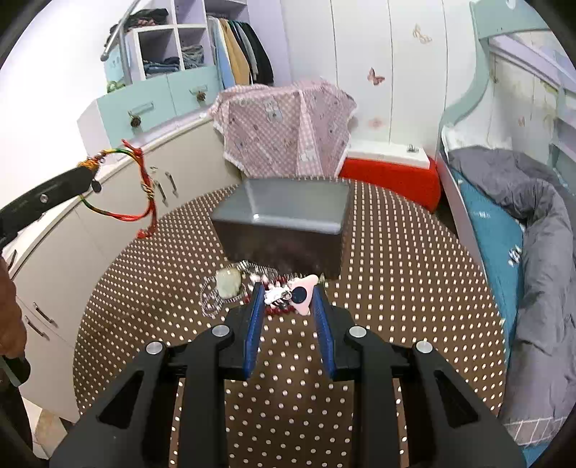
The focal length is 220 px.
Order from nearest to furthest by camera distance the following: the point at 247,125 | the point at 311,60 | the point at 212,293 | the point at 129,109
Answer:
the point at 212,293, the point at 129,109, the point at 247,125, the point at 311,60

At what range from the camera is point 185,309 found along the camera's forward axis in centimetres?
22.4

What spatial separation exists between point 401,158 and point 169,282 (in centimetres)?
139.8

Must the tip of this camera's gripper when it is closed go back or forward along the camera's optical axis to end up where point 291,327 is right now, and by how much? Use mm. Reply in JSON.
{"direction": "forward", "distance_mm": 70}

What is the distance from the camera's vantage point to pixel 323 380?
0.155m

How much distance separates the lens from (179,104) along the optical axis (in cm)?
85.0

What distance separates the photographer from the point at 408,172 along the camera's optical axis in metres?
1.192

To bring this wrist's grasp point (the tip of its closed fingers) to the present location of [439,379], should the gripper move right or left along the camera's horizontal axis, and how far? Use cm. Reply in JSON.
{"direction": "right", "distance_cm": 5.0}

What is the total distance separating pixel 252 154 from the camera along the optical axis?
110.5cm

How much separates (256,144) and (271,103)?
0.236 m

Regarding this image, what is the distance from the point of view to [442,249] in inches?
9.48

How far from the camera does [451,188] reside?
0.972 metres

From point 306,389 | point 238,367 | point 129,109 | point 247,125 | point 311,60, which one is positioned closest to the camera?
point 238,367

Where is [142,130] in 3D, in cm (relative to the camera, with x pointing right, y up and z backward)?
(-61.5, 44.5, -72.3)

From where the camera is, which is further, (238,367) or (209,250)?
(209,250)

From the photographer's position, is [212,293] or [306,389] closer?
[306,389]

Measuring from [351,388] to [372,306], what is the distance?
86 millimetres

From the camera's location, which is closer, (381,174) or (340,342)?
(340,342)

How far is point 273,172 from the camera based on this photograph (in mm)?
1107

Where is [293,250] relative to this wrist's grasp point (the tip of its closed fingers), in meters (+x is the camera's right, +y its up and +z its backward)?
(0.005, 0.021, -0.096)

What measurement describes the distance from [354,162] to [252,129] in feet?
2.200

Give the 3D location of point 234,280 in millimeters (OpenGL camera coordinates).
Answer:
(-57, -50, -236)

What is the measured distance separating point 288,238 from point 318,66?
159.5 cm

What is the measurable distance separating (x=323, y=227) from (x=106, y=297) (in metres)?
0.320

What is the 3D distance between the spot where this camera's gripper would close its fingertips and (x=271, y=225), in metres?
0.096

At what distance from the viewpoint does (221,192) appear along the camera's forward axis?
0.418 metres

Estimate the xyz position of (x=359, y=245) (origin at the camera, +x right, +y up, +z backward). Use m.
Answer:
(0.091, -0.013, -0.268)
